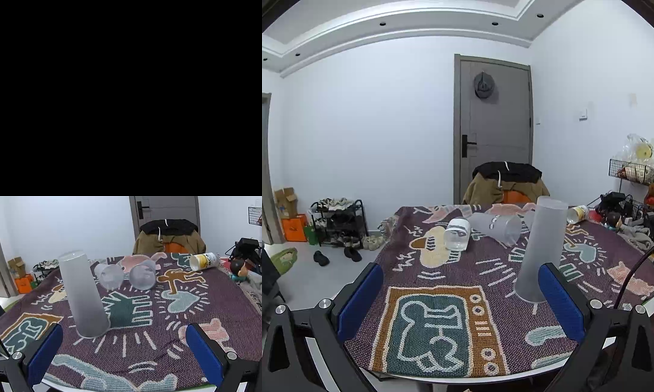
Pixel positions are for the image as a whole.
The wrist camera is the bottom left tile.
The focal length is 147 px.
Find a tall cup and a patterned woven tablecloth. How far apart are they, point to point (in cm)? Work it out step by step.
Tall cup: pixel (83, 294), depth ≈ 27.7 cm
Patterned woven tablecloth: pixel (145, 332), depth ≈ 29.9 cm
Difference in the image plane ≈ 15.0 cm
Depth difference = 29.9 - 27.7 = 2.2 cm
Total distance = √(difference in the image plane² + depth difference²) = √(15.0² + 2.2²) = 15.2 cm
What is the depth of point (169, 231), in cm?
113.3
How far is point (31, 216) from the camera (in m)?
1.85
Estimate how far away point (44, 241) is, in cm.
202.8
